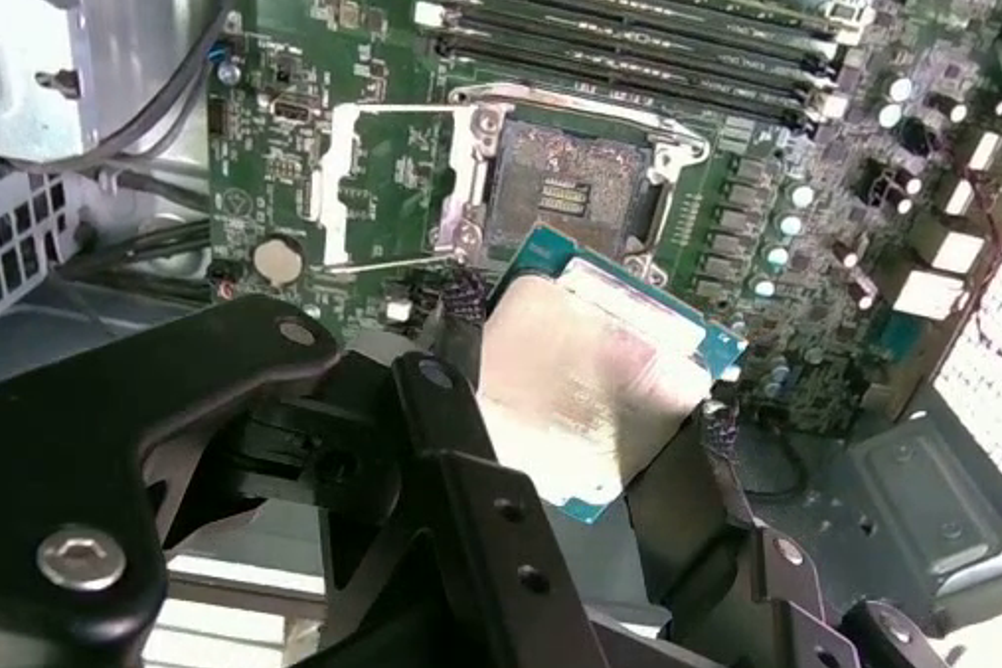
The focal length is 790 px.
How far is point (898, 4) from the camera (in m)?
0.275
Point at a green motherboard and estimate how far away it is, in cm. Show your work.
Position in the image: (718, 127)
Edge pixels: (214, 201), (927, 201)
Span in the image = 927 - 214 = 713 px
Actual span ≈ 29.0 cm
Depth = focal length * actual span / span in the image = 790 * 29.0 / 713 = 32.1 cm
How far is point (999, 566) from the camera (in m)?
0.251
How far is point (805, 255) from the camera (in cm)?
33.0
